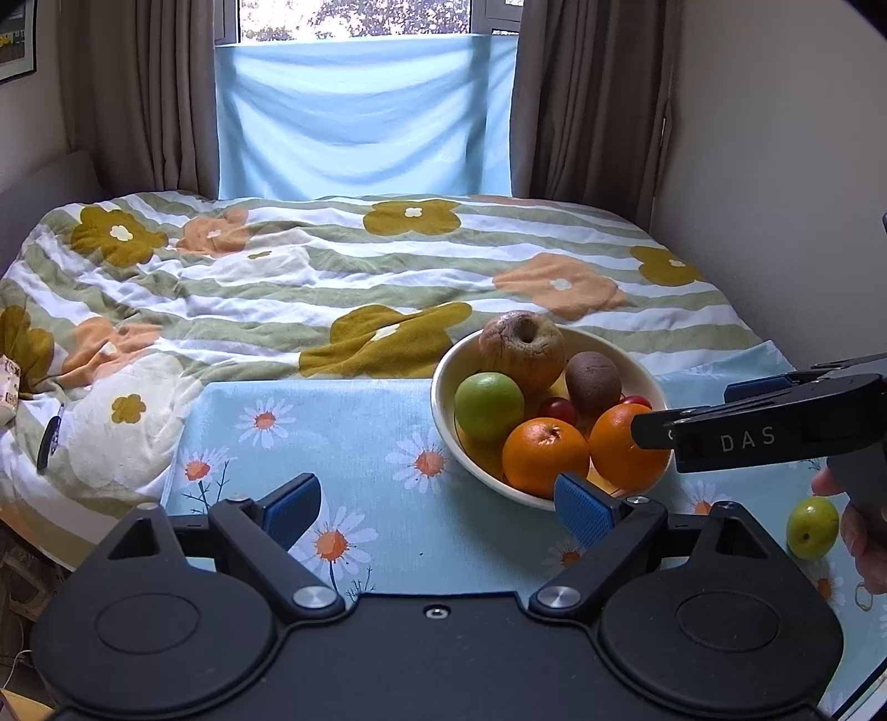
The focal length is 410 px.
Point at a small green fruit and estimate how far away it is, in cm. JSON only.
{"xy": [488, 399], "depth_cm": 28.8}
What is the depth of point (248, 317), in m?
0.758
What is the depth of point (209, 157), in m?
1.201
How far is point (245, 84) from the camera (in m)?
1.082
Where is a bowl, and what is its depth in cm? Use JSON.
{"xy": [460, 364], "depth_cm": 34.6}
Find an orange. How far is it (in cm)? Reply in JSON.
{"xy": [540, 449], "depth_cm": 25.4}
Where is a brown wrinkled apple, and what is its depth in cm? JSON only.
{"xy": [521, 344], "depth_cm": 31.4}
